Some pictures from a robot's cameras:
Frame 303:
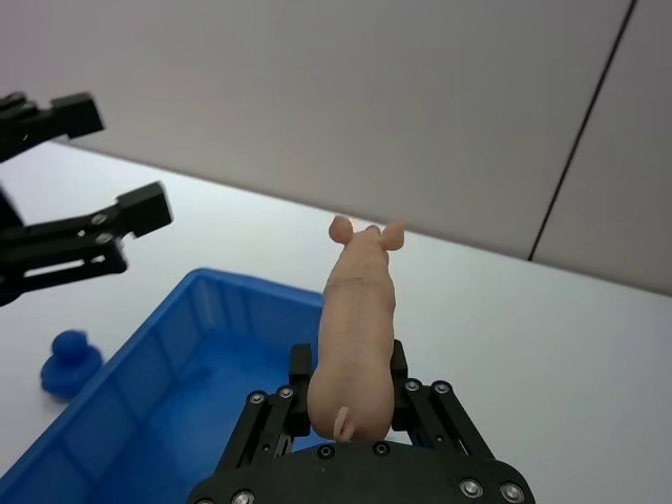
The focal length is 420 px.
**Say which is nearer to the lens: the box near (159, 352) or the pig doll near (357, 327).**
The pig doll.

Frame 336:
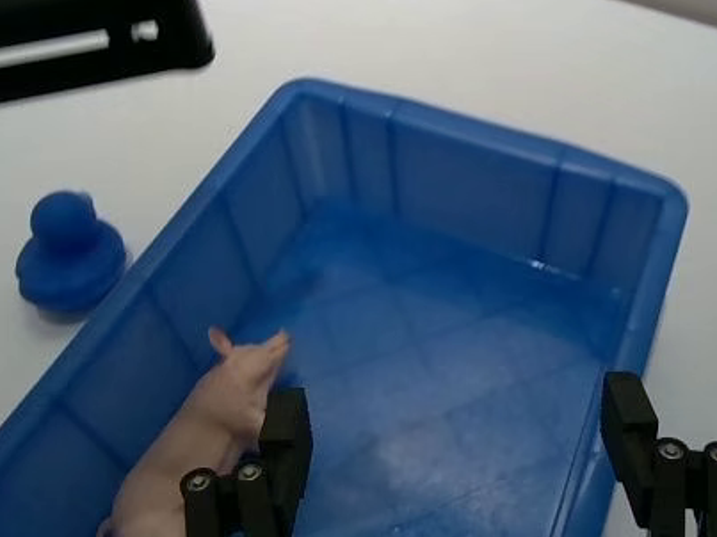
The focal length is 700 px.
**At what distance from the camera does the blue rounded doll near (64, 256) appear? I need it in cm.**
32.6cm.

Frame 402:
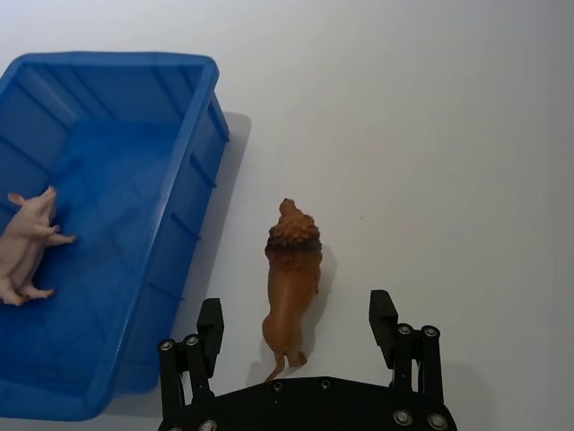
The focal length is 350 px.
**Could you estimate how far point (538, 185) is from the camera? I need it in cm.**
26.1cm.

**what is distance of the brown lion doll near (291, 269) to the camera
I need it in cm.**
20.2cm.

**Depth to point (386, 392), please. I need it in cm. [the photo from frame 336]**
29.7cm.

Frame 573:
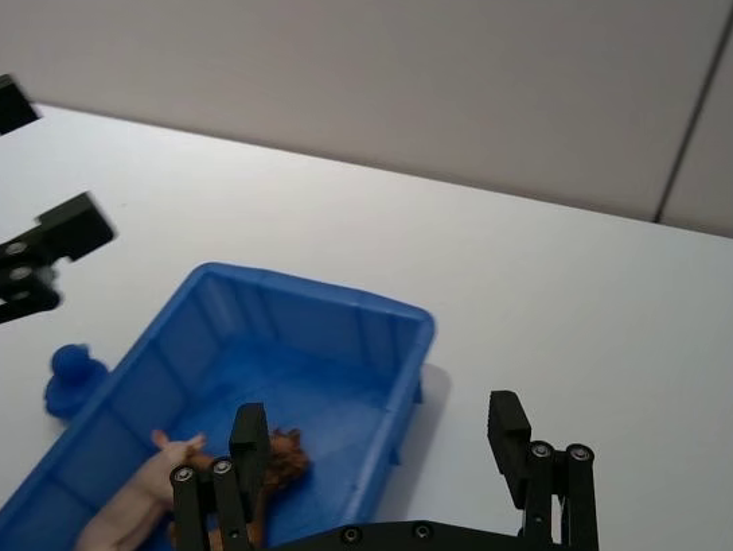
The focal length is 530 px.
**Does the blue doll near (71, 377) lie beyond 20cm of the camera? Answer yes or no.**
Yes.

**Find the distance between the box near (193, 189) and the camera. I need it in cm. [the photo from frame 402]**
26.1cm.

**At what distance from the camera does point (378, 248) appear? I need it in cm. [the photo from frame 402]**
25.7cm.

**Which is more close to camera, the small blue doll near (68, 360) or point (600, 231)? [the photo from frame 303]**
The small blue doll near (68, 360).

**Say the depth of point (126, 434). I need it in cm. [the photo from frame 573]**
33.0cm.

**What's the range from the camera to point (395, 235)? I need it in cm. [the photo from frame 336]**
34.2cm.

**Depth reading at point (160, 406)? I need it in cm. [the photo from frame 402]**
23.0cm.

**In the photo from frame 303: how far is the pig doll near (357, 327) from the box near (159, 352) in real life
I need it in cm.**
24.1cm.

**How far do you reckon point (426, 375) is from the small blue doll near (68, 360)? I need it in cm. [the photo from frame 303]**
30.7cm.

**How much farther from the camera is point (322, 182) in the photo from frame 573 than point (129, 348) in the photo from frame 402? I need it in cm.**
35.8cm.

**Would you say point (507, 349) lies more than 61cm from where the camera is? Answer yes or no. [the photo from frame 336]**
No.

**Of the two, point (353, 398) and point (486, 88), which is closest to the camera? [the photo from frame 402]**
Point (353, 398).

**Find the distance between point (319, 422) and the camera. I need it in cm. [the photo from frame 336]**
29.2cm.

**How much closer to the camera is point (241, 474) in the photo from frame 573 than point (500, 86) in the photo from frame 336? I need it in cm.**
25.9cm.

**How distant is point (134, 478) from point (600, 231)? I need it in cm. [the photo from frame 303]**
50.0cm.

